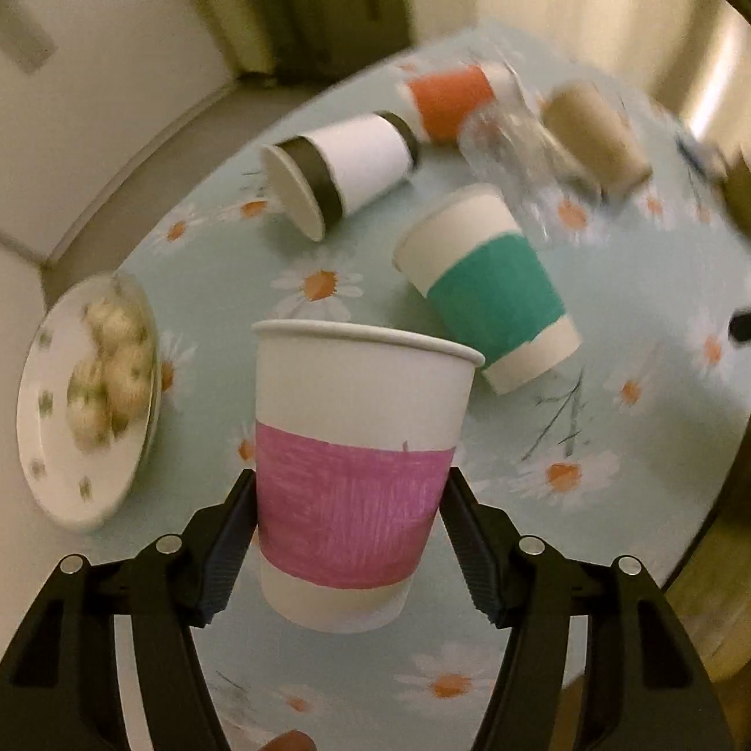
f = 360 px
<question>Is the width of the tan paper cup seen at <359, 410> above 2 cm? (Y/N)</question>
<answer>Y</answer>
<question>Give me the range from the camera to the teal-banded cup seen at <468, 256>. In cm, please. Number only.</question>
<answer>14.9</answer>
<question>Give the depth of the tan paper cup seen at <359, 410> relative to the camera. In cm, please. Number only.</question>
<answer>8.3</answer>
